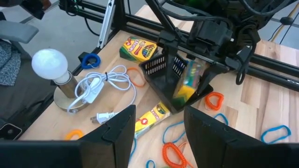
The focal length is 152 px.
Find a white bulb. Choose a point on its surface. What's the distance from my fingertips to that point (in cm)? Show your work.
Where the fingertips would meet: pixel (163, 110), depth ≈ 10.9 cm
White bulb: pixel (49, 63), depth ≈ 26.9 cm
Ahead = object depth - fingertip depth = 26.9 - 10.9 = 16.0 cm
Right of the fingertips ≈ -18.8 cm
Down from the fingertips ≈ -5.8 cm
Straight-line distance = √(ahead² + right² + down²) = √(16.0² + (-18.8)² + (-5.8)²) = 25.4 cm
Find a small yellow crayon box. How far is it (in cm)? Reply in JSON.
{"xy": [152, 116], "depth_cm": 33.8}
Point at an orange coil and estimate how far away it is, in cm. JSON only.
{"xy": [173, 151], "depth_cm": 31.9}
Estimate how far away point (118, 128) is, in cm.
6.8
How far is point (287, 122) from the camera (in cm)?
35.9
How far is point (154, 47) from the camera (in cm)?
45.2
